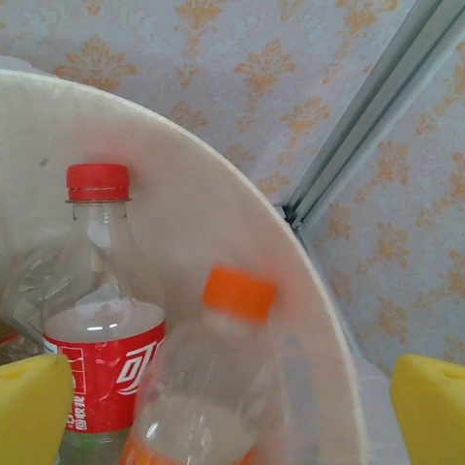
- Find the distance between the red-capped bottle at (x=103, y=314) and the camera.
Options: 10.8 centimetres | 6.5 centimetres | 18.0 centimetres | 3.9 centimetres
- 18.0 centimetres
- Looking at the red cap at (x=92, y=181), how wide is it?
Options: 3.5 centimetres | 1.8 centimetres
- 1.8 centimetres
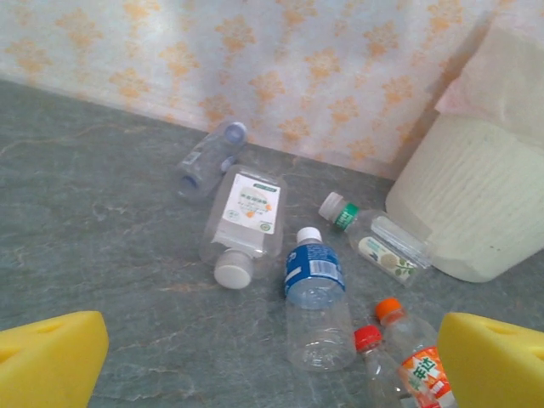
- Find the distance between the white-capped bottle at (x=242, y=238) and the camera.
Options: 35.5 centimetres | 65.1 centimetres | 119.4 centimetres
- 35.5 centimetres
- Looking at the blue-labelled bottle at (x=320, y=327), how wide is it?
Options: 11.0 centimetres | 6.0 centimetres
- 6.0 centimetres
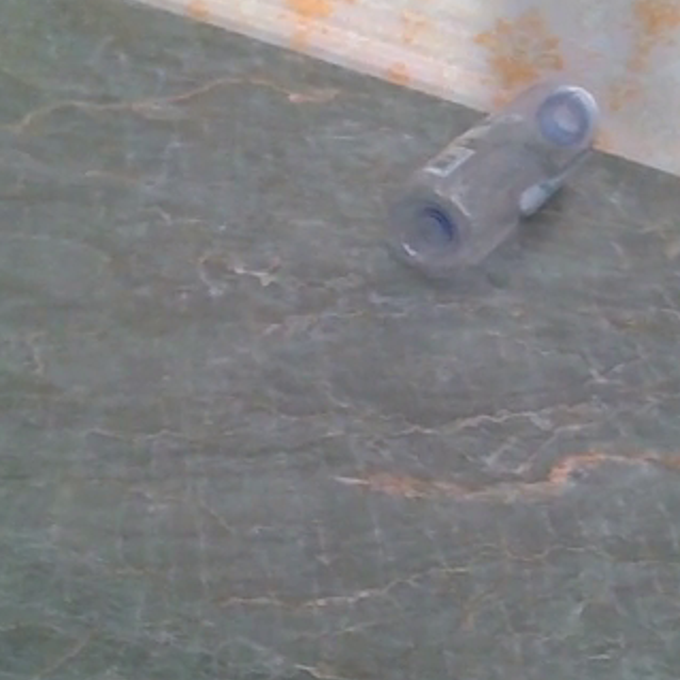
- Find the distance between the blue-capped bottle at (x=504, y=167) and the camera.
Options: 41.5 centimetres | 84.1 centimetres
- 41.5 centimetres
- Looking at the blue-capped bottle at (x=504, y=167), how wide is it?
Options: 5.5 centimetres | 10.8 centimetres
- 5.5 centimetres
